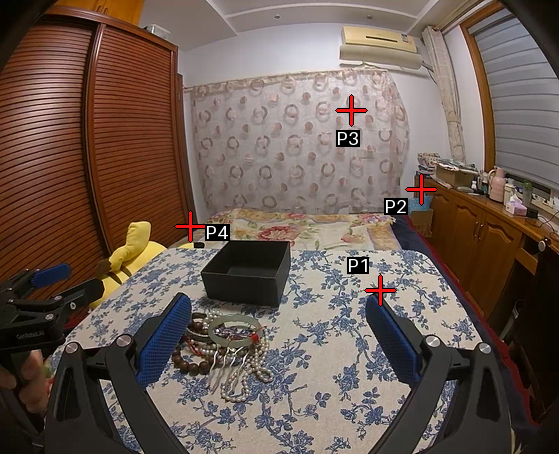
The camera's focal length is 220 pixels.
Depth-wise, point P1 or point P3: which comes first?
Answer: point P1
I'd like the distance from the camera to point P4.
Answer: 1.50 m
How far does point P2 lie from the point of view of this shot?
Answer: 1.78 m
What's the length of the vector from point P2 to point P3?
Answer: 1.06 m
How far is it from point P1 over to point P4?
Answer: 1.44 m
